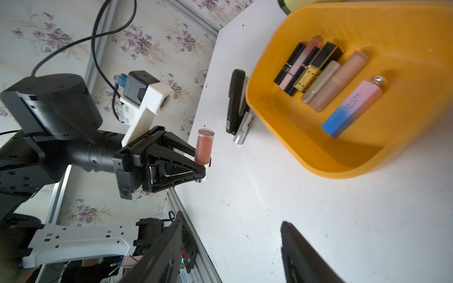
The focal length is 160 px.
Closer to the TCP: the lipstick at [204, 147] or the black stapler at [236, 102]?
That would be the lipstick.
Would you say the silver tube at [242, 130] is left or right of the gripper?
It's right for the silver tube at [242, 130].
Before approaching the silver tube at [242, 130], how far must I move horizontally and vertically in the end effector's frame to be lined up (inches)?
Move the gripper 1.3 inches right and 2.4 inches down.
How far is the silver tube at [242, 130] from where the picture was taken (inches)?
The depth is 14.9 inches.
